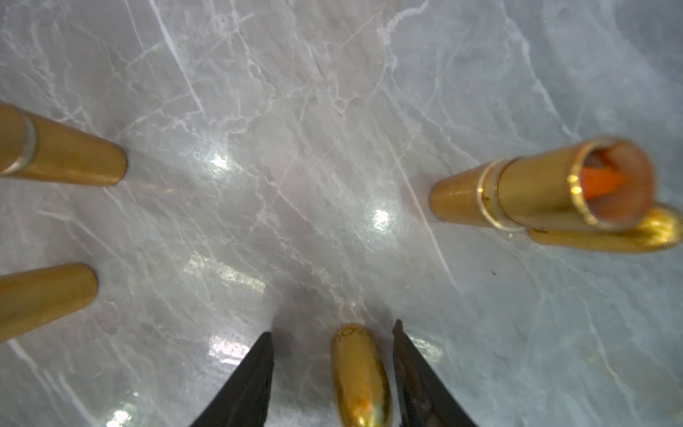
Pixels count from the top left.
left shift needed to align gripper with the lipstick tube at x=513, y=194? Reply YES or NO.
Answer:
NO
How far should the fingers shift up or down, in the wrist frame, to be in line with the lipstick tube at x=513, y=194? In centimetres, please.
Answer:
up 6.5 cm
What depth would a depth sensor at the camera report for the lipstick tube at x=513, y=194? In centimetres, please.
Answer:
5.8 cm
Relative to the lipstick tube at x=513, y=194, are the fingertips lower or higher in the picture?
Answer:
lower
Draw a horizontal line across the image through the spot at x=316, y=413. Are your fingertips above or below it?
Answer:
above
